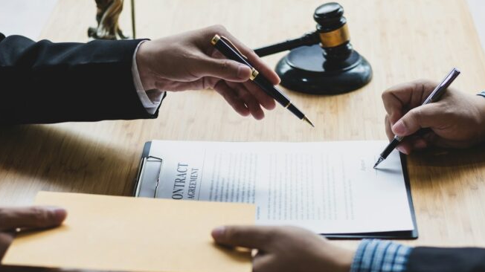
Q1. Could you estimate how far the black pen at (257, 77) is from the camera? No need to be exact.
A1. 117cm

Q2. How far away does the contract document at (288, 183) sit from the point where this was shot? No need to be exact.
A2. 112cm

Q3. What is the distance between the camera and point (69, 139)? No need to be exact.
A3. 121cm

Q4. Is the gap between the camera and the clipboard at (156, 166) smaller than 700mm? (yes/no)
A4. No

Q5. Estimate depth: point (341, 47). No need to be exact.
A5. 125cm

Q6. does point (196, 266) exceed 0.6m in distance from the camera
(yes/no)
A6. Yes

